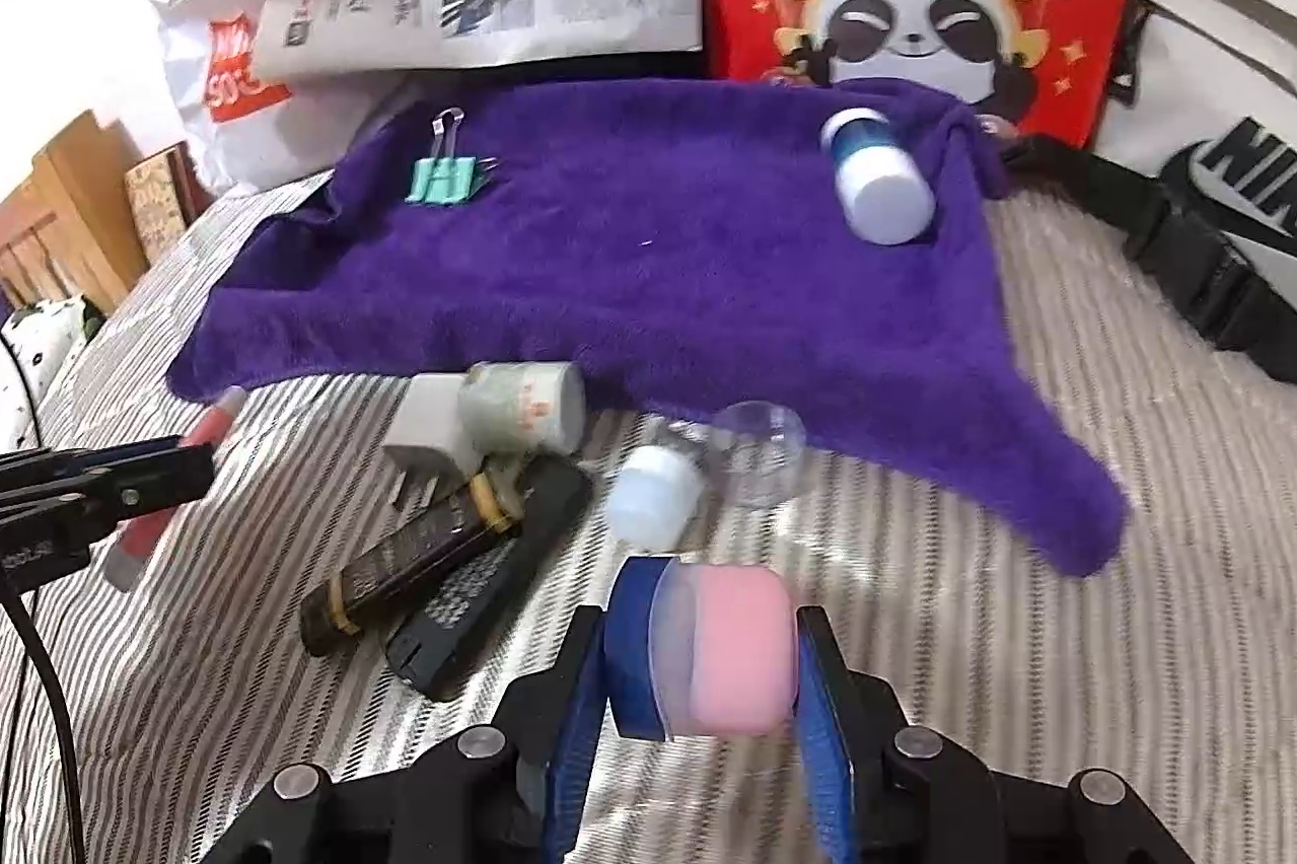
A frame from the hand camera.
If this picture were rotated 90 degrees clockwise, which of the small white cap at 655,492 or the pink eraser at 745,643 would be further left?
the pink eraser

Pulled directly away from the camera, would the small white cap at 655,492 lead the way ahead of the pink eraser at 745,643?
yes

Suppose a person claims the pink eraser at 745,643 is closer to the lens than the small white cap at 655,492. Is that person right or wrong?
right

